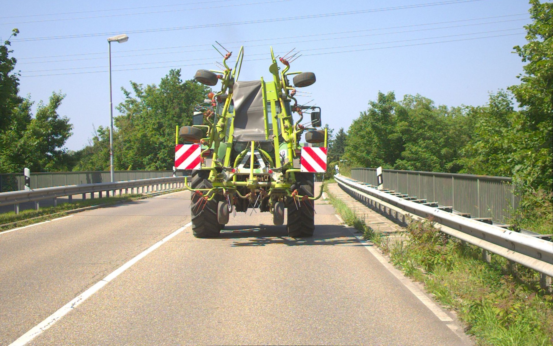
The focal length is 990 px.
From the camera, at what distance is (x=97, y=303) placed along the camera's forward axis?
9.97 meters

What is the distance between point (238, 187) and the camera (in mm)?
16419

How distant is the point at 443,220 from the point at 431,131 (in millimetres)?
46355

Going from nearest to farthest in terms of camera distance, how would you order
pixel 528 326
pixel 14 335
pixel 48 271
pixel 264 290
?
pixel 528 326, pixel 14 335, pixel 264 290, pixel 48 271

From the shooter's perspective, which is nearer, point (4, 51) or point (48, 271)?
point (48, 271)

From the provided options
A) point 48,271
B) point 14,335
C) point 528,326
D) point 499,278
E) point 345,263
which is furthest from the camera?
point 345,263

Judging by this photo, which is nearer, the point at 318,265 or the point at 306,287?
the point at 306,287

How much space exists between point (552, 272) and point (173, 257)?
7187mm

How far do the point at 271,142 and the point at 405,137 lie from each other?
4495cm

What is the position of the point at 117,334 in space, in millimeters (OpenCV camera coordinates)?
(-1306, 1365, 8220)

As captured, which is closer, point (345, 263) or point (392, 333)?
point (392, 333)

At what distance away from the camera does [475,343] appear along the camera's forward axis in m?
7.89

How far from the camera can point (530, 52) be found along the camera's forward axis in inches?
740

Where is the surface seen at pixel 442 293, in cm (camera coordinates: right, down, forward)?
(176, 129, 1038)

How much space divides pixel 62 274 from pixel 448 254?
4.82 m

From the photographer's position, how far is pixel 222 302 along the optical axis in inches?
394

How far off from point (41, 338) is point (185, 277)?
161 inches

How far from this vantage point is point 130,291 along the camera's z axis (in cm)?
1091

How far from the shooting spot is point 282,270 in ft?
42.3

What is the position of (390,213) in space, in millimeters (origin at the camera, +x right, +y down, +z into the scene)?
(2823, 1052, 23975)

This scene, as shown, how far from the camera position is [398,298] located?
34.0 feet

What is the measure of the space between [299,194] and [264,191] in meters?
2.22

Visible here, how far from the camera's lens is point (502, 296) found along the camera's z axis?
9.23 m
